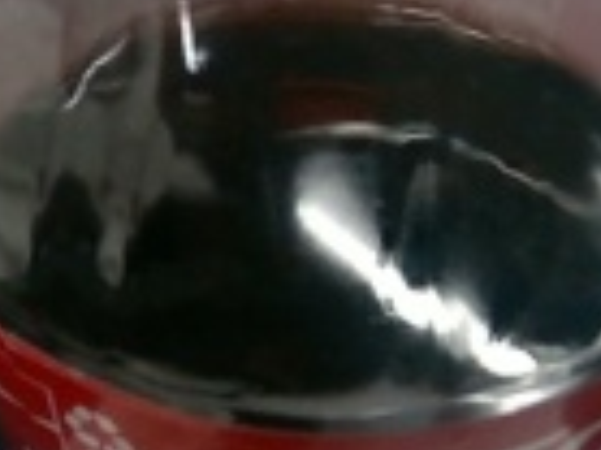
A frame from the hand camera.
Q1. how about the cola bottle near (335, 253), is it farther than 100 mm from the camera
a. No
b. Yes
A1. a.

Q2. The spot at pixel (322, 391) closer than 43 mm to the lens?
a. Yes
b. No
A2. b.

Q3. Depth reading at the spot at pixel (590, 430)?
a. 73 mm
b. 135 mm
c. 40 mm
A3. a.

